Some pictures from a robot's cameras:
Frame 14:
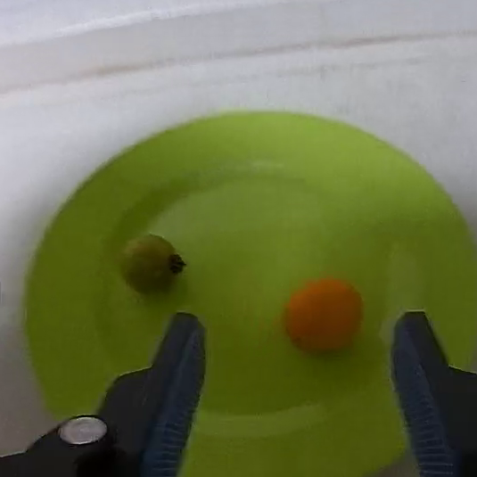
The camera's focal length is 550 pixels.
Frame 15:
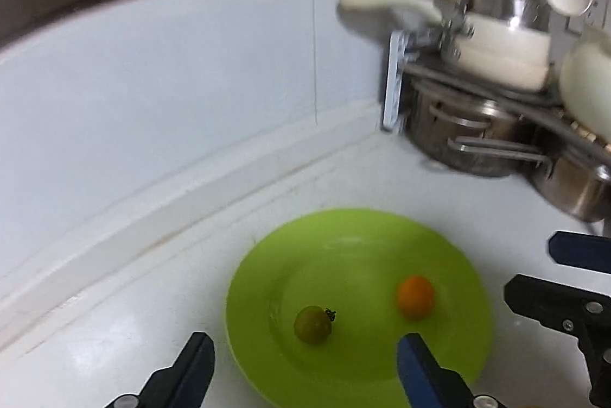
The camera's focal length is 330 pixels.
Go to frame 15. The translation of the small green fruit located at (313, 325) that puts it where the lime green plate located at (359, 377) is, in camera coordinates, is 3.4 centimeters to the right, 3.8 centimeters down and 1.0 centimeters back.
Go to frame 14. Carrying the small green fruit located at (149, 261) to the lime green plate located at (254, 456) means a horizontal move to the right in the frame.
